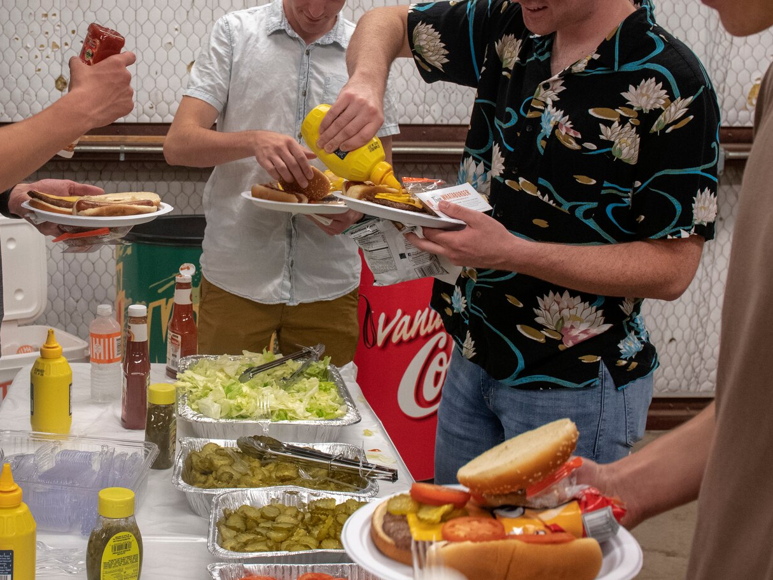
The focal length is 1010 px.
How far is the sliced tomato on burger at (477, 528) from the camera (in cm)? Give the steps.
Edge pixels: (441, 529), (504, 529)
Real span ≈ 7.4 cm
Span in the image = 504 − 441 = 63 px
Depth = focal length × real span / span in the image = 1010 × 7.4 / 63 = 118.6 cm
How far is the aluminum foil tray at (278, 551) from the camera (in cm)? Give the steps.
Edge pixels: (211, 503), (364, 503)
Real span ≈ 27.0 cm
Span in the image = 364 − 211 = 153 px
Depth = focal length × real span / span in the image = 1010 × 27.0 / 153 = 178.2 cm
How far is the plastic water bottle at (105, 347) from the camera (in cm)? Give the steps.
Edge pixels: (105, 302), (105, 403)
Real span ≈ 24.1 cm
Span in the image = 403 − 302 = 101 px
Depth = focal length × real span / span in the image = 1010 × 24.1 / 101 = 241.0 cm
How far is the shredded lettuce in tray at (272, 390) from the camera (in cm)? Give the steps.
Edge pixels: (176, 384), (338, 390)
Real span ≈ 37.2 cm
Span in the image = √((338 − 176)² + (390 − 384)²) = 162 px
Depth = focal length × real span / span in the image = 1010 × 37.2 / 162 = 231.9 cm
